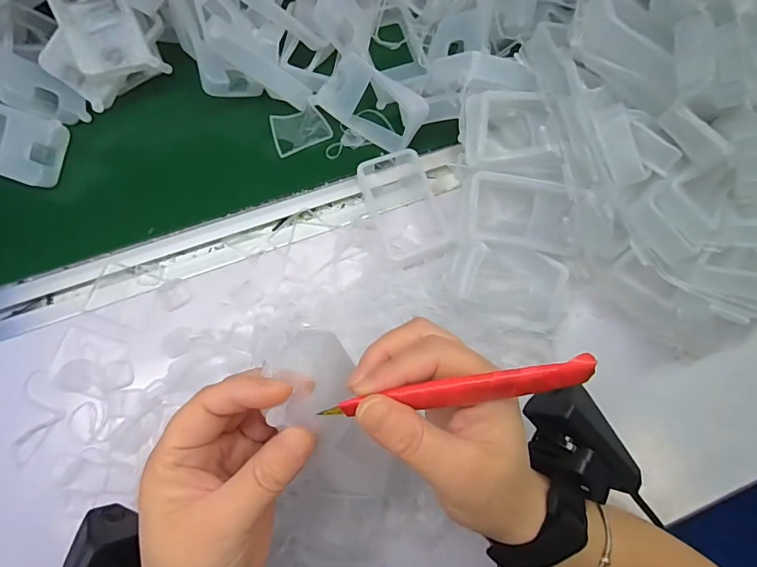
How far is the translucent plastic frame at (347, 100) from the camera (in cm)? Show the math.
Edges: (331, 75), (417, 131)
Real size across the line of sight ~ 9.1 cm
Apparent size = sqrt((417 - 331)**2 + (131 - 75)**2) = 103 px
Focal length ~ 420 px
Depth = focal length * real size / apparent size = 420 * 9.1 / 103 = 37.1 cm
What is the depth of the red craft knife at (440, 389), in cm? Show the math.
Edges: (320, 415), (596, 366)
Real size across the line of sight ~ 11.7 cm
Apparent size = sqrt((596 - 320)**2 + (415 - 366)**2) = 280 px
Depth = focal length * real size / apparent size = 420 * 11.7 / 280 = 17.6 cm
